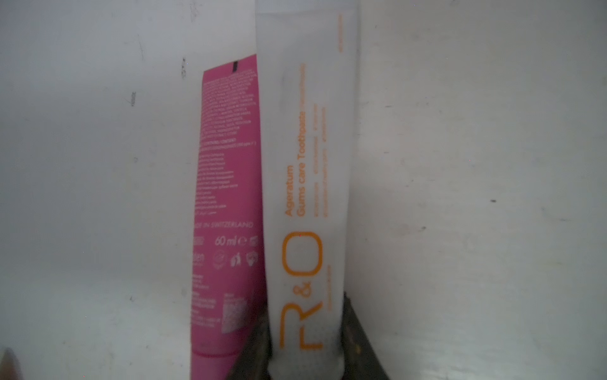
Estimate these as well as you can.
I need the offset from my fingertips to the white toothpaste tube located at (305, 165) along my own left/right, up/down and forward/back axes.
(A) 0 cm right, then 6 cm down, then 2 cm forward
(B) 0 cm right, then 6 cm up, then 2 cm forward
B
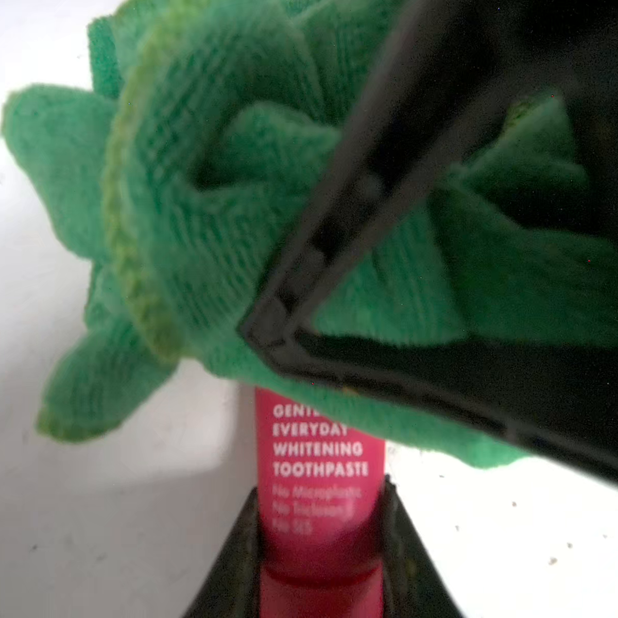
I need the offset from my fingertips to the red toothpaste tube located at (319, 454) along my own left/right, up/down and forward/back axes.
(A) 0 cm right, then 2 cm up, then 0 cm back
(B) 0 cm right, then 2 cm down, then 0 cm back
A
